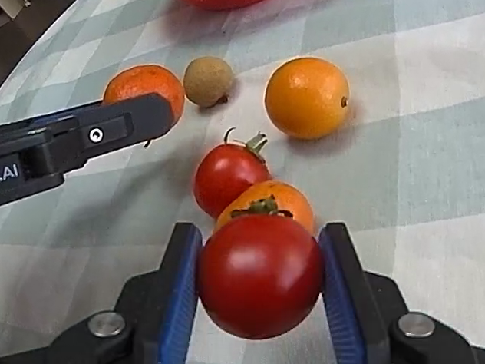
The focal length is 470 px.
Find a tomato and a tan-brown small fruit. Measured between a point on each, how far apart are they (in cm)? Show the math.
Tomato: pixel (262, 265), depth: about 10.3 cm
Tan-brown small fruit: pixel (207, 78), depth: about 25.5 cm
Gap in the image plane: about 6.2 cm
Depth gap = 25.5 - 10.3 = 15.2 cm
Distance = sqrt(gap in the image plane^2 + depth gap^2) = sqrt(6.2^2 + 15.2^2) = 16.4 cm
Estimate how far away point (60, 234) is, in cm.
25.8
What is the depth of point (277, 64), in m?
0.260
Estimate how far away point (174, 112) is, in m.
0.207
